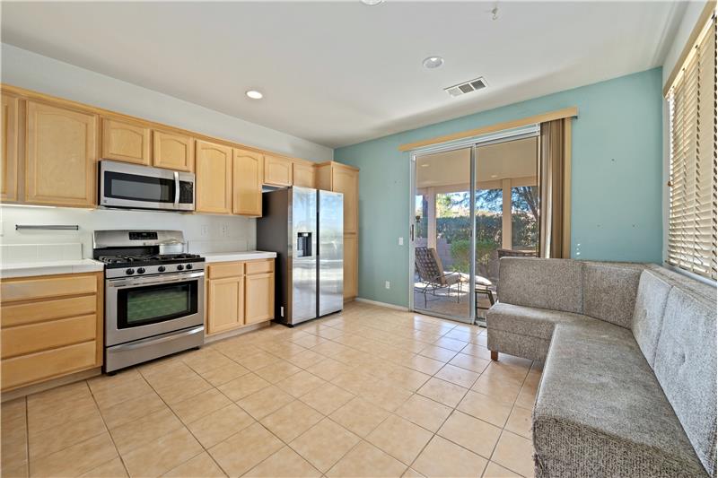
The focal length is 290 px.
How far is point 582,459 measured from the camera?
3.54 ft

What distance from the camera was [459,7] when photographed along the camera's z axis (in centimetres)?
194

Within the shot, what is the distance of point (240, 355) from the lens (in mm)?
2848

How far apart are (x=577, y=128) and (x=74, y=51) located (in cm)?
470

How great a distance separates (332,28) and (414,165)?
2488 millimetres

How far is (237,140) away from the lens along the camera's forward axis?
389 cm

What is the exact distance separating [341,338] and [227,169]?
7.78ft

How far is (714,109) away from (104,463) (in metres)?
3.71

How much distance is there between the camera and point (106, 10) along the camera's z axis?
1983mm

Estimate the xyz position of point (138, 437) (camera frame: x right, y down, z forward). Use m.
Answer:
(-1.29, 1.16, 1.71)

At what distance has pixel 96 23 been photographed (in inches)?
83.2

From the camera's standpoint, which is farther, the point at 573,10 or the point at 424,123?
the point at 424,123

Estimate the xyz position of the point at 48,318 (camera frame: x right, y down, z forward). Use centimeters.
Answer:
(-230, 59, 215)

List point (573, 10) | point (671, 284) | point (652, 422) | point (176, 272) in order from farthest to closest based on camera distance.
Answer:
point (176, 272) > point (573, 10) > point (671, 284) > point (652, 422)

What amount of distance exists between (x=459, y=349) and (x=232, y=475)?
7.45 ft

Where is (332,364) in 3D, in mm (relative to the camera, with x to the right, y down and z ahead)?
(-241, 1143, 2654)

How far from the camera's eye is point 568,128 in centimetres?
301

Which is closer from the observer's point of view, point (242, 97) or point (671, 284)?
point (671, 284)

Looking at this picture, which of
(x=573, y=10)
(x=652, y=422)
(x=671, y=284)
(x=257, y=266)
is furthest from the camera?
(x=257, y=266)

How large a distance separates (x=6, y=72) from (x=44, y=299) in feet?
6.27

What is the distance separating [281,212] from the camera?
12.2 feet

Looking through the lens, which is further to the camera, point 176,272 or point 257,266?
point 257,266

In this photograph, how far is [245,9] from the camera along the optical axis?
1.98 metres
